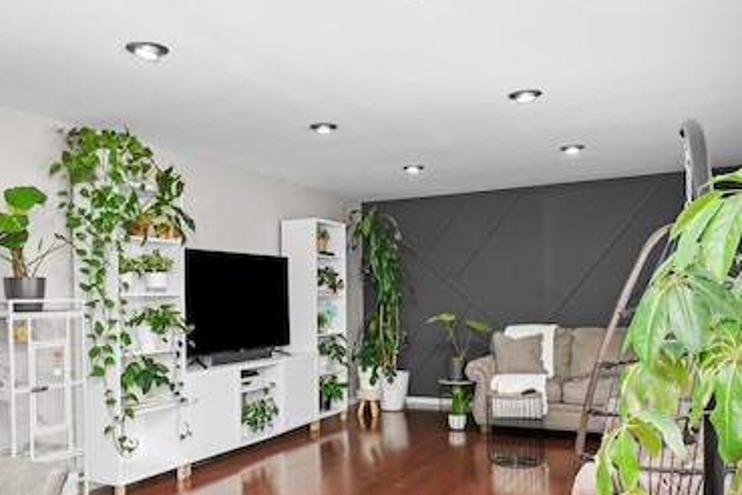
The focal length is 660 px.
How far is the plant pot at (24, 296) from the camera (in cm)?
341.2
